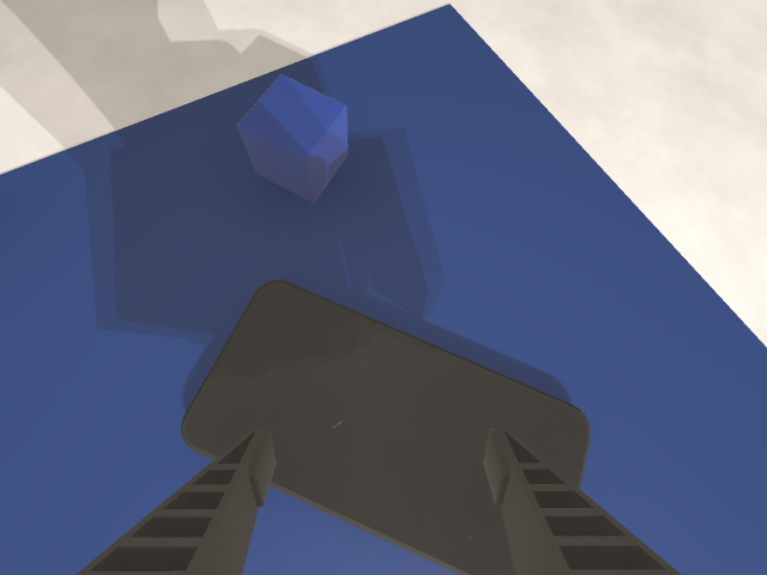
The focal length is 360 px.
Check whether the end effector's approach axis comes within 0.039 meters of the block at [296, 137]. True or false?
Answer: False.
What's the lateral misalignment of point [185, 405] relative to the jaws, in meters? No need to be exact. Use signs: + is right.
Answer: -0.08
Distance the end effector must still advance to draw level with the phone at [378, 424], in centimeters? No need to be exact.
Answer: 2
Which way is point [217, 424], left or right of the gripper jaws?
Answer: left
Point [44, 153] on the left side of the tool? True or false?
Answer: True.
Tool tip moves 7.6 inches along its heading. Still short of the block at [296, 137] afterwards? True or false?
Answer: False.
